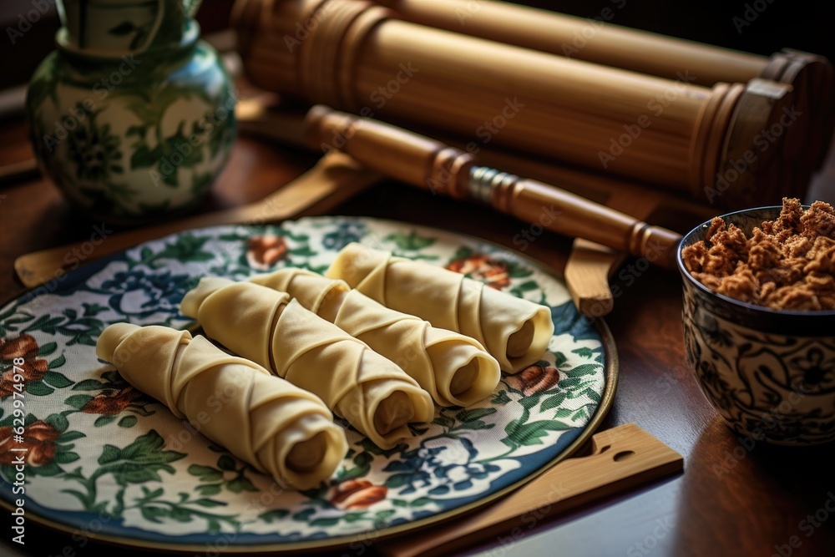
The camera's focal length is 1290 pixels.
the unrolled dough roll at [311, 356] depth: 53.8 centimeters.
pixel [31, 370] depth value: 55.5 centimeters.
the wooden rolling pin at [485, 182] distance from viewpoint: 64.3 centimeters.
more distant: pixel [149, 471] or pixel [464, 58]: Pixel [464, 58].
Euclidean the unrolled dough roll at [311, 356]–the wooden rolling pin at [485, 182]: 15.4 centimeters.
